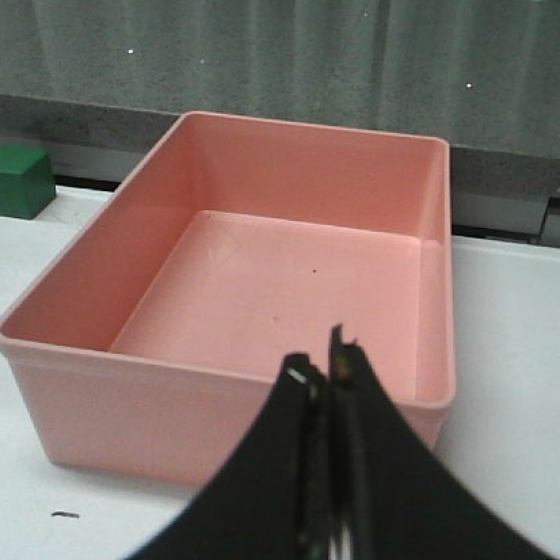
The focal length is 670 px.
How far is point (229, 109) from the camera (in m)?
0.639
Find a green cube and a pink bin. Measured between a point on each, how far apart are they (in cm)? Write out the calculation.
Green cube: at (14, 179), depth ≈ 60.4 cm
Pink bin: at (255, 233), depth ≈ 61.6 cm
Gap across the image ≈ 22.1 cm
Depth gap = 61.6 - 60.4 = 1.2 cm
Total distance = sqrt(gap across the image^2 + depth gap^2) = sqrt(22.1^2 + 1.2^2) = 22.1 cm
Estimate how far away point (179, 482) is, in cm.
38.5
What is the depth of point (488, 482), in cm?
40.5
